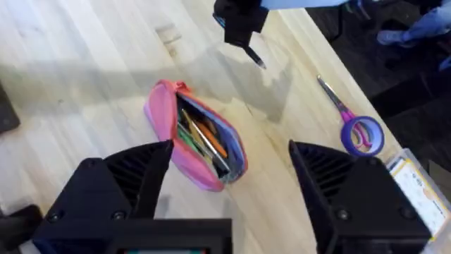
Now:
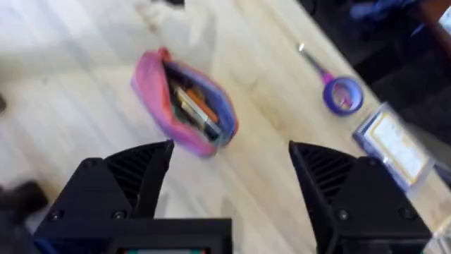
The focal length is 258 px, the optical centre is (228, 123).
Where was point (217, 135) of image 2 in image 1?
[225, 171]
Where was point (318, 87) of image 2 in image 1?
[336, 125]
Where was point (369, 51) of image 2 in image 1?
[393, 79]
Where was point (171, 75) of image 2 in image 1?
[184, 107]
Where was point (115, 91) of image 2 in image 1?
[127, 116]
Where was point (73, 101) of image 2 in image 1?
[84, 124]
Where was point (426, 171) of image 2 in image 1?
[449, 226]
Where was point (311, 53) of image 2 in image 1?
[330, 88]
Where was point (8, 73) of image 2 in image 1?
[26, 92]
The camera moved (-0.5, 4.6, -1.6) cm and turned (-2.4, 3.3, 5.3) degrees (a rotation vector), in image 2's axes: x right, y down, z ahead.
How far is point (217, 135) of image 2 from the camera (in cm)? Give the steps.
Match in image 1: (225, 171)
Lens distortion: small
Without the rotation = (225, 171) rotated by (2.4, -3.3, -5.3) degrees = (214, 161)
Shift in y = 161 - 135 = 26 px
Pixels from centre = 161 - 123 = 38 px
Depth = (focal length * move down - pixels from centre * move ahead) / shift = (258 * 4.6 - 38 * (-1.6)) / 26 = (1186.8 - (-60.8)) / 26 = 1247.6 / 26 = 48.0 cm
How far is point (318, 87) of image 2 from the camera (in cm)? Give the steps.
Match in image 1: (336, 125)
Lens distortion: small
Without the rotation = (336, 125) rotated by (2.4, -3.3, -5.3) degrees = (318, 105)
Shift in y = 105 - 87 = 18 px
Pixels from centre = 105 - 123 = -18 px
Depth = (focal length * move down - pixels from centre * move ahead) / shift = (258 * 4.6 - (-18) * (-1.6)) / 18 = (1186.8 - 28.8) / 18 = 1158 / 18 = 64.3 cm
